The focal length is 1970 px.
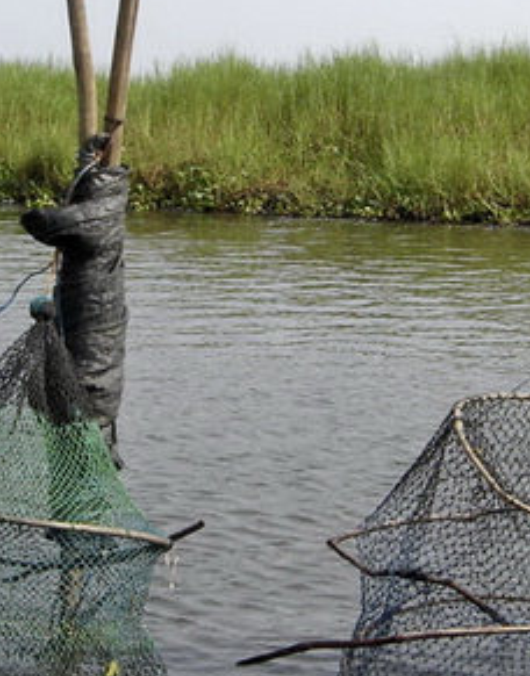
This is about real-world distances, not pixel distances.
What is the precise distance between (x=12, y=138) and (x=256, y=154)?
3.04 meters

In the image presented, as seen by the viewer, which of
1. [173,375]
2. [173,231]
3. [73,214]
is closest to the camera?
[73,214]

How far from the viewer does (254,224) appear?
1717cm

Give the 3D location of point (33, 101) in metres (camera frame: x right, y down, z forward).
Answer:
(-2.53, -2.59, 21.53)

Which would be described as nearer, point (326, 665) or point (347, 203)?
point (326, 665)

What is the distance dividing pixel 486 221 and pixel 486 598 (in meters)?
12.1

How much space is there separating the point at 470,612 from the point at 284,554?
1128 mm

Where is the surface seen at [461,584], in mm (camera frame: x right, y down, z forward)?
(516, 646, 5203)

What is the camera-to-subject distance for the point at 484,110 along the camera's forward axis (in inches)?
746

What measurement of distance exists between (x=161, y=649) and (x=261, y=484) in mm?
2001

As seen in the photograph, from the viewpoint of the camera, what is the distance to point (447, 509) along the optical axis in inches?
221

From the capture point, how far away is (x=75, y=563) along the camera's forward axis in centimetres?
459

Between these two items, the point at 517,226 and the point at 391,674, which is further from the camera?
the point at 517,226

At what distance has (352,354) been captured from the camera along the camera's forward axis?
10.2 meters

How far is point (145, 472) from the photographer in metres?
7.48

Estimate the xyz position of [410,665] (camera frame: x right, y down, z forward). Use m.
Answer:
(0.36, 0.81, 4.93)

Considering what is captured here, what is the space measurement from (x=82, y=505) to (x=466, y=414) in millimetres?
1152

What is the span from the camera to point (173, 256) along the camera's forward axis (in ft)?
48.2

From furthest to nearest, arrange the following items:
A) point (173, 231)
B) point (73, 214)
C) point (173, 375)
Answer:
point (173, 231) > point (173, 375) > point (73, 214)

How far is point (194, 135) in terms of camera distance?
746 inches

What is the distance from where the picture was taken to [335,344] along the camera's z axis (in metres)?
10.5

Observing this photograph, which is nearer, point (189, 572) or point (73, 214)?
point (73, 214)

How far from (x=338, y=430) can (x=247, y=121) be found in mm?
11612
